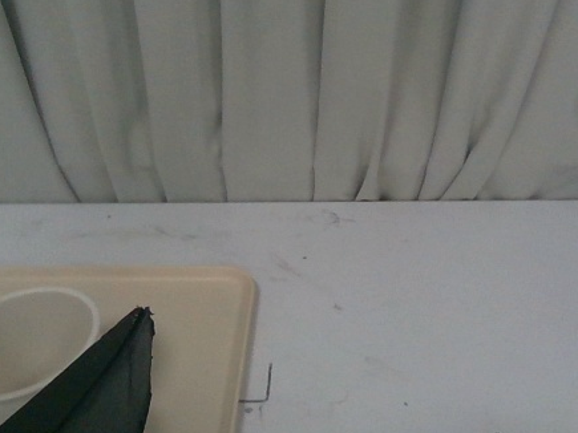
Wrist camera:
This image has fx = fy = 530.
closest to cam between the spot at [467, 331] and the spot at [118, 153]?
the spot at [467, 331]
what is distance of the spot at [494, 334] to the camera
(in mm)
around 452 mm
Is the spot at [52, 258] more distant from the camera than 900 mm? Answer yes or no.
no
Estimate depth: the spot at [192, 145]. (in mm)
around 563 mm
How far away does the spot at [331, 257] sit from the point where this was shot? (in mm)
around 543 mm
Estimate depth: the spot at [408, 96]. (in mm)
around 532 mm
Determine the distance from the spot at [408, 96] to the spot at [331, 257]. (in mm)
around 182 mm
